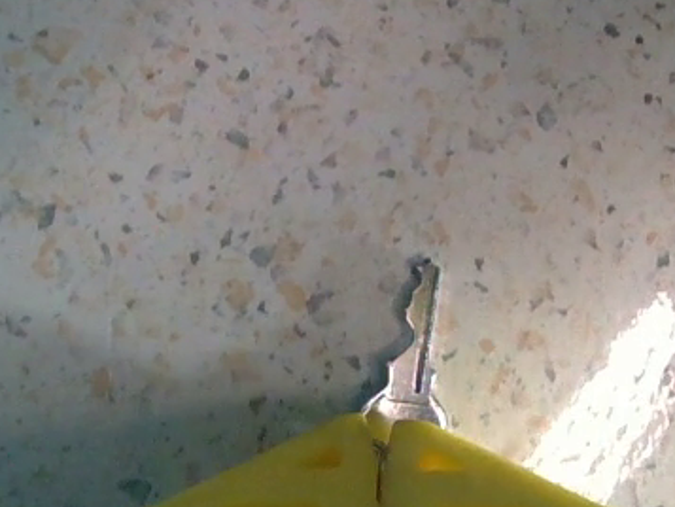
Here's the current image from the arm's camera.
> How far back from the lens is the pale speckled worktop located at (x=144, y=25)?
~3.9in.
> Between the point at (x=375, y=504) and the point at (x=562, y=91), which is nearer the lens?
The point at (x=375, y=504).
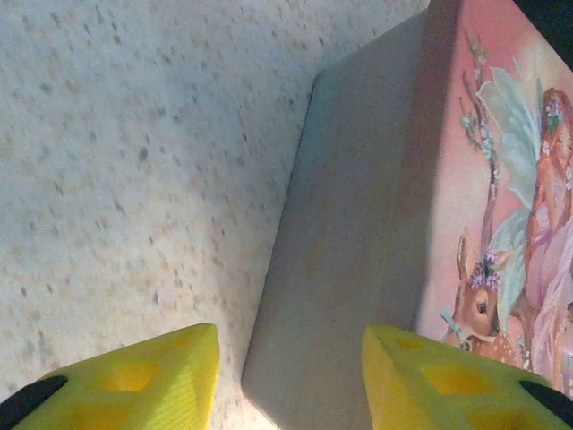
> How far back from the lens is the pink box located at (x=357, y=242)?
~4.8in.
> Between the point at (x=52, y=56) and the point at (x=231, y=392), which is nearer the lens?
The point at (x=52, y=56).
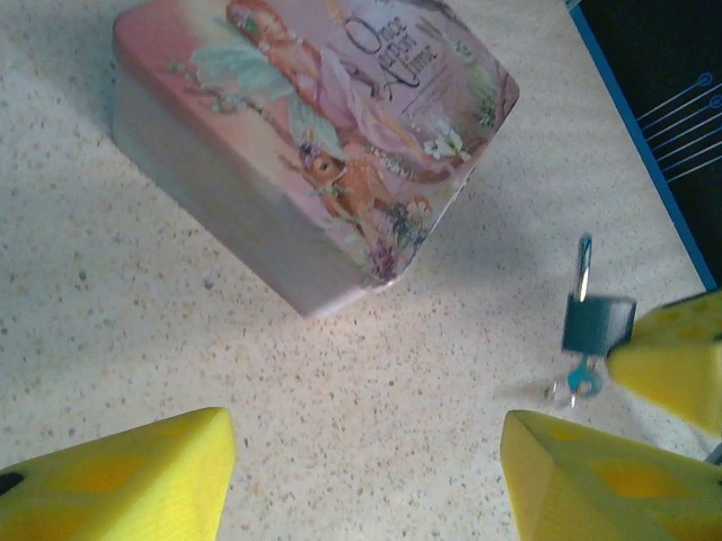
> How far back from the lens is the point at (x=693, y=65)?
~24.8in.
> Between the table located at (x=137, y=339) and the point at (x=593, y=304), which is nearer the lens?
The point at (x=593, y=304).
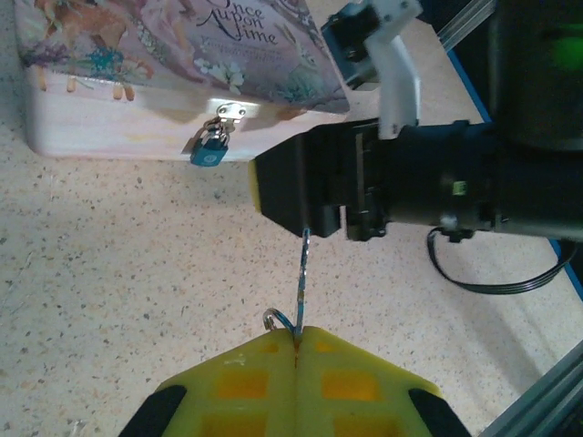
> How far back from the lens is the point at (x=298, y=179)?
~7.7in.
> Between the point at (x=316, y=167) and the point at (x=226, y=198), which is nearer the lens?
The point at (x=316, y=167).
